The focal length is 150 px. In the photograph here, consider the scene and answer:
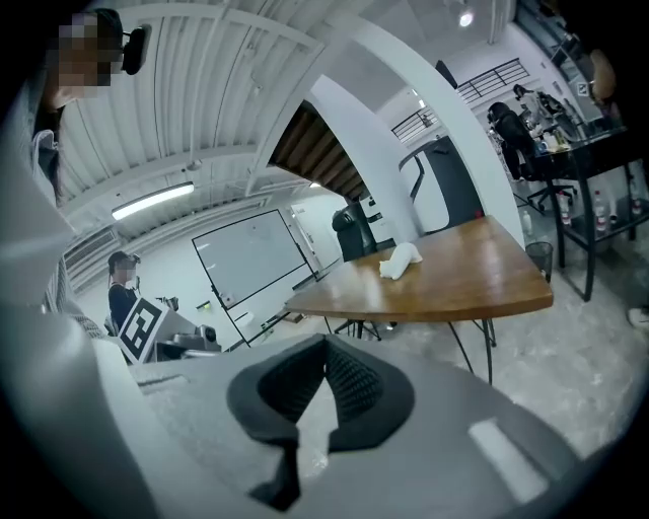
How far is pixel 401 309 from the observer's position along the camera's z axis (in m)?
0.324

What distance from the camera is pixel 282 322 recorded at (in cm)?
269.7

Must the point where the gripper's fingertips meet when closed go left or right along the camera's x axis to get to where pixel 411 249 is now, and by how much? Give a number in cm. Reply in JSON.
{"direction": "right", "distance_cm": 30.0}

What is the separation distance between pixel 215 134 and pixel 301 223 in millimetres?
2870

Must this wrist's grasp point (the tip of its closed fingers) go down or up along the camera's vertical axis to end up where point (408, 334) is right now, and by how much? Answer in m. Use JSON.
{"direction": "down", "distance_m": 0.564}

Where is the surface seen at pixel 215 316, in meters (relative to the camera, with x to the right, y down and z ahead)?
(-2.063, 1.105, 2.394)

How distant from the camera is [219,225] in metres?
2.911

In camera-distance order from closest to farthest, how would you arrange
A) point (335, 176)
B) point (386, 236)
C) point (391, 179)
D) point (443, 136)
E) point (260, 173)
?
point (443, 136) → point (391, 179) → point (386, 236) → point (260, 173) → point (335, 176)

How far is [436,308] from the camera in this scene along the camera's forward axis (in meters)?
0.260

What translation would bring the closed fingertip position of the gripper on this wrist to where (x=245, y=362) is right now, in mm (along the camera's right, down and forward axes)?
(-38, 7, -35)

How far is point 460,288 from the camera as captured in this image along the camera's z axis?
0.865ft

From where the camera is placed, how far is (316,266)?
400.7 centimetres

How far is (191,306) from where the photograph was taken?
219.6cm

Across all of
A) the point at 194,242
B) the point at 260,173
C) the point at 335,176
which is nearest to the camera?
the point at 194,242

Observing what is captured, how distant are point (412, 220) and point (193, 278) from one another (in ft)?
12.251

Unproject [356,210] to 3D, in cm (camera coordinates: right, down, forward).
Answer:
(51.4, -80.0, 248.2)

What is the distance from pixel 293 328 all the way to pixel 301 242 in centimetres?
223.8

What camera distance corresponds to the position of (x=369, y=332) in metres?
1.325

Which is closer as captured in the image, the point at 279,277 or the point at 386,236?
the point at 279,277

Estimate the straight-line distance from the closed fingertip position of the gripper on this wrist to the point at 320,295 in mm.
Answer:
633

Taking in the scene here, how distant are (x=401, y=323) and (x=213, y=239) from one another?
2128 millimetres

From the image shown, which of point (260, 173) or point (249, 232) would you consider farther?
point (260, 173)

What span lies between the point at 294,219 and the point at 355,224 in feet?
9.900

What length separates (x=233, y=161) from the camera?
2070 millimetres

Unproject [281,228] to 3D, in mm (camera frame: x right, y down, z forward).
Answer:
(-610, -402, 2031)

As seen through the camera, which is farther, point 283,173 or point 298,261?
point 283,173

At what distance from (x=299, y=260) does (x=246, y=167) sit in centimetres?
202.7
